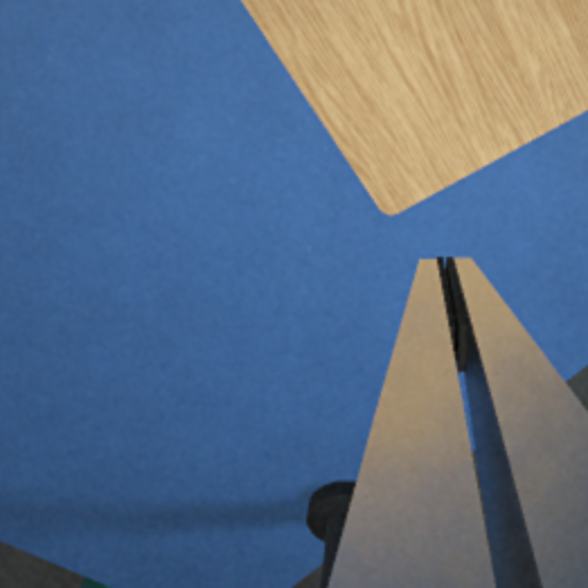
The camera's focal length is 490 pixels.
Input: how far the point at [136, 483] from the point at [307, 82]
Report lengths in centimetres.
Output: 49.6 cm
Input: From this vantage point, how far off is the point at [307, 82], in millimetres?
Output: 354 mm
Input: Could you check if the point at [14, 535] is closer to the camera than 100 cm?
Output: yes
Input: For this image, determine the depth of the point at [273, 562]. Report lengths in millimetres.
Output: 695 mm
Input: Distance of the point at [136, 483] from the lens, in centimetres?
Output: 64.5 cm
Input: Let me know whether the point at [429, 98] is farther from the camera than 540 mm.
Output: no
